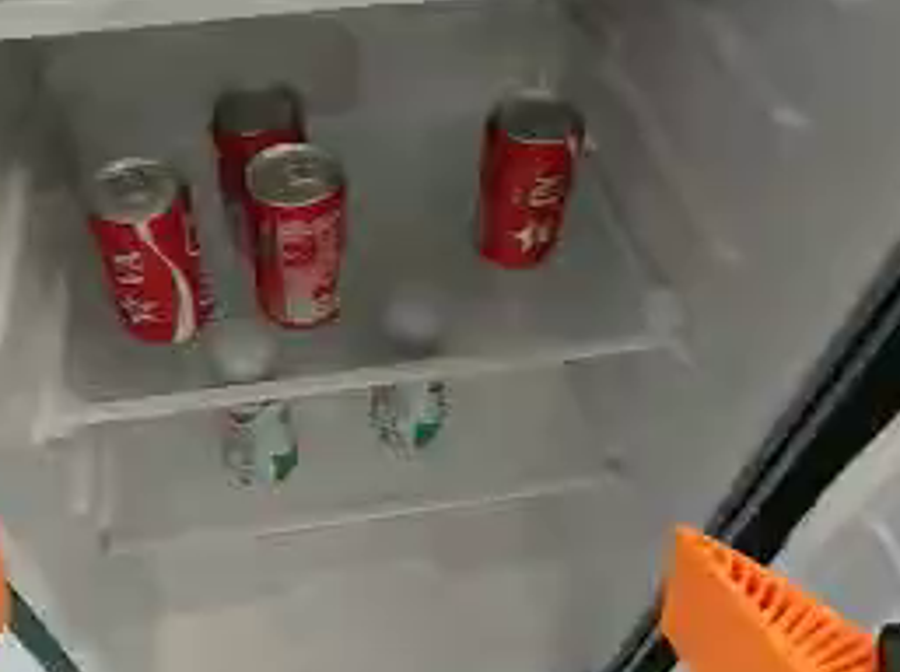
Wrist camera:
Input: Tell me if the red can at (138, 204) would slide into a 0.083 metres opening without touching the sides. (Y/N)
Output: Y
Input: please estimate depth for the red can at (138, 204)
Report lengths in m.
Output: roughly 0.447 metres
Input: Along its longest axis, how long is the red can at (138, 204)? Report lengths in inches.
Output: roughly 4.3 inches
